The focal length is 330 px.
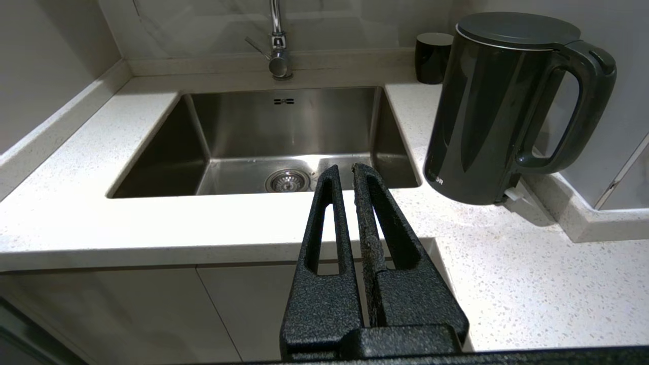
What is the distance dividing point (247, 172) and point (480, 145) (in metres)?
0.617

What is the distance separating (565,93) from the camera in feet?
1.394

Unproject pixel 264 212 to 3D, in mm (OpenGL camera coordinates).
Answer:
(-88, -41, -476)

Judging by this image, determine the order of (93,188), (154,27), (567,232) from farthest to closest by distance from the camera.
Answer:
(154,27) → (93,188) → (567,232)

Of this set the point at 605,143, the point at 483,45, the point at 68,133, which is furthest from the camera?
the point at 68,133

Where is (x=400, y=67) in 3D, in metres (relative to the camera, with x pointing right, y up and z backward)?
(0.193, 0.299, -0.835)

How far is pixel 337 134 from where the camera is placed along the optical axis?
879 millimetres

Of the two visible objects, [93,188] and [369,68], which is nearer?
[93,188]

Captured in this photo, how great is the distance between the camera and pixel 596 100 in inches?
12.91

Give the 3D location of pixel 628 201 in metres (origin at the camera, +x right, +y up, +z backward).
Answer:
(0.379, -0.021, -0.402)

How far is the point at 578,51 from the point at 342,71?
1.883 ft

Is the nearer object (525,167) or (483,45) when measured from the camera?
(483,45)

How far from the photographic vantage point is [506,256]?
1.342 ft

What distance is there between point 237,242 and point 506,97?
0.380m

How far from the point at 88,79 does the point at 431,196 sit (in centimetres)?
75.8

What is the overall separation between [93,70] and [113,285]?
0.510m

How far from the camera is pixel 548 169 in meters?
0.390

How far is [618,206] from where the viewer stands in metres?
0.408

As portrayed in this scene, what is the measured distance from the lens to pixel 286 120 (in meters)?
0.848

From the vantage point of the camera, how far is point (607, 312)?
35.4cm

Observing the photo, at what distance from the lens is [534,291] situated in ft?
1.222

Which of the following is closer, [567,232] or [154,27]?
[567,232]

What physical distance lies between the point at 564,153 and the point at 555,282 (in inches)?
6.00
